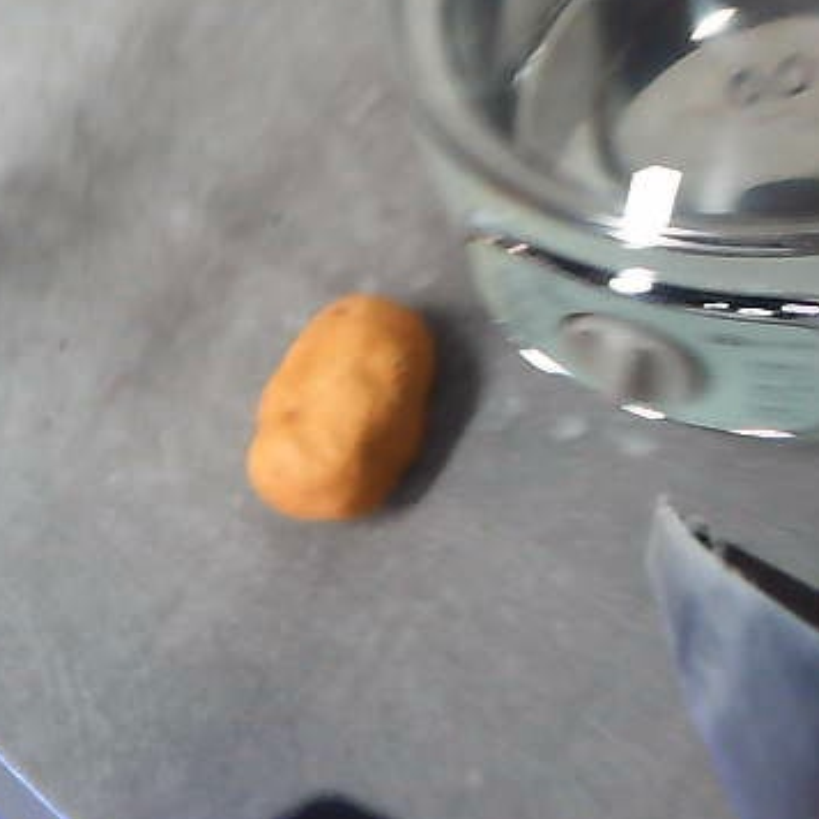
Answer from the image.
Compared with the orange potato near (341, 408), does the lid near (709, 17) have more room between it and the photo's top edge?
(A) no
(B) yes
A
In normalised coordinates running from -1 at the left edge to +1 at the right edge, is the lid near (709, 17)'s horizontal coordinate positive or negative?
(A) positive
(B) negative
A
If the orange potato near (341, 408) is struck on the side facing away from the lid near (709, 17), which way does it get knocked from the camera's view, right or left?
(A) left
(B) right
B
